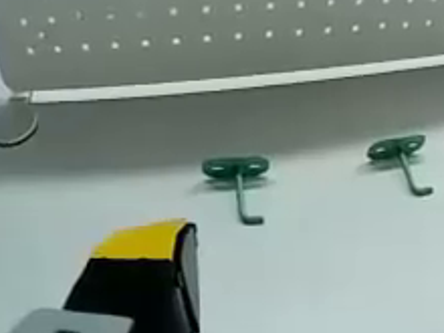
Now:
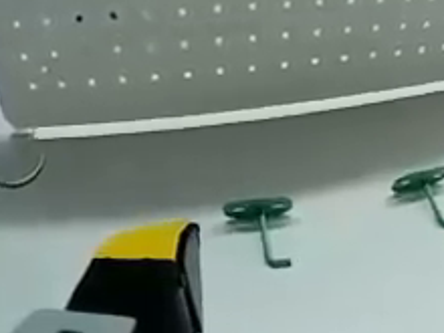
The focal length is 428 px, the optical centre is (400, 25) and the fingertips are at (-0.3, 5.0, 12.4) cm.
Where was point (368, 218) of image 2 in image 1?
[346, 185]
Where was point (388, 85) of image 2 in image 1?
[371, 59]
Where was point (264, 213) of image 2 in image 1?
[240, 173]
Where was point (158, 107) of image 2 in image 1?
[147, 73]
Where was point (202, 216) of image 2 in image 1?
[185, 180]
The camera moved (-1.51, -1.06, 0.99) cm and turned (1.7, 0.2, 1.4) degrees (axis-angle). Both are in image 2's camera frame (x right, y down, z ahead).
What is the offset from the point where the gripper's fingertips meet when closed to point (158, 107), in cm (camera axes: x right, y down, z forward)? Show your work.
Same point in image 1: (147, 73)
Lens distortion: too large to triangulate
Depth by eye ≈ 28.9 cm
Right of the camera ≈ -18.7 cm
Down from the camera ≈ 6.4 cm
Offset = (right, down, depth) - fingertips = (-18.7, 6.4, 28.9) - (-0.3, 5.0, 12.4) = (-18.4, 1.4, 16.5) cm
Is that point where the fingertips would close? no
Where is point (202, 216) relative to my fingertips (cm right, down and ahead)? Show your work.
Same point in image 1: (185, 180)
Lens distortion: too large to triangulate
Depth by eye ≈ 23.6 cm
Right of the camera ≈ -12.8 cm
Down from the camera ≈ 12.4 cm
Offset = (right, down, depth) - fingertips = (-12.8, 12.4, 23.6) - (-0.3, 5.0, 12.4) = (-12.5, 7.4, 11.2) cm
Is that point where the fingertips would close? no
